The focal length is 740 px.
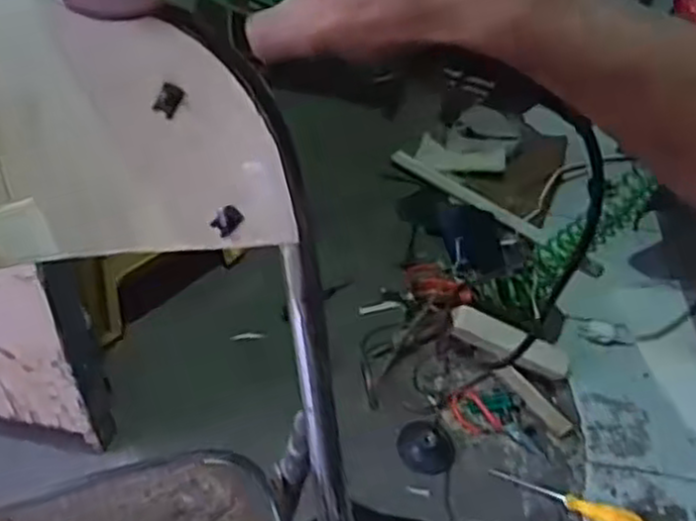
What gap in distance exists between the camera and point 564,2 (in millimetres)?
292

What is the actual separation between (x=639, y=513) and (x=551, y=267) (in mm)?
441

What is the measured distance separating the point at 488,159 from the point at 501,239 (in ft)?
0.710

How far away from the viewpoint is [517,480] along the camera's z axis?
1.066 m

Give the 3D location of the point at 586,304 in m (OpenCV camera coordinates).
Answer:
(0.414, 0.077, 1.293)

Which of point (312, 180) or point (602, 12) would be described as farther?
point (312, 180)

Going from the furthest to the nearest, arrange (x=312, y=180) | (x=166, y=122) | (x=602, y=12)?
(x=312, y=180) → (x=166, y=122) → (x=602, y=12)

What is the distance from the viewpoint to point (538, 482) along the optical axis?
1.065 metres

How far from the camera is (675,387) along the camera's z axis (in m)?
1.209

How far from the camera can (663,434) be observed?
114.1 cm

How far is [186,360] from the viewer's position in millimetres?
1181

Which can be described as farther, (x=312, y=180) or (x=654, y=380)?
(x=312, y=180)

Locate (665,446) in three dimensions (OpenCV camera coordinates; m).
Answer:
(0.479, 0.280, 1.122)

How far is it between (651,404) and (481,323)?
30.9cm

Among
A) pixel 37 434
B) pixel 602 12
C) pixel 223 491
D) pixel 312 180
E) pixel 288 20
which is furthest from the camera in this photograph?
pixel 312 180

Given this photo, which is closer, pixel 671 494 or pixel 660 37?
pixel 660 37

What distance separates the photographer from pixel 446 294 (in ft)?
4.195

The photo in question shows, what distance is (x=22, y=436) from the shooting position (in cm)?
101.9

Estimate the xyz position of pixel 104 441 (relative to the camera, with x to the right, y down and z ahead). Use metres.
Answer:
(-0.336, 0.250, 1.027)

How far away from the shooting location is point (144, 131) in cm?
42.0

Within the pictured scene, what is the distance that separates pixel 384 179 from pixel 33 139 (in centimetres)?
120.0

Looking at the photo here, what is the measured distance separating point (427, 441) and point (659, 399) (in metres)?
0.403

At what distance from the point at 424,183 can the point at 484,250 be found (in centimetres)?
25.8
